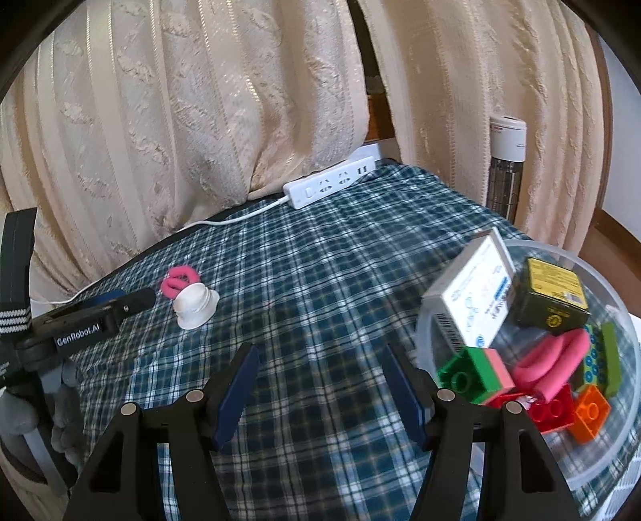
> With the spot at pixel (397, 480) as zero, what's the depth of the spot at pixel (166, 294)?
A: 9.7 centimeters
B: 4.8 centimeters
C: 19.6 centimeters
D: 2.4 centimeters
C
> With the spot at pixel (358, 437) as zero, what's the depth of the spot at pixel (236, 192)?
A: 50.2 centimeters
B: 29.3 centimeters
B
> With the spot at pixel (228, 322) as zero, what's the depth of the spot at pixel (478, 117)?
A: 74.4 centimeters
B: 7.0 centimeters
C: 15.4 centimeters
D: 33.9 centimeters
B
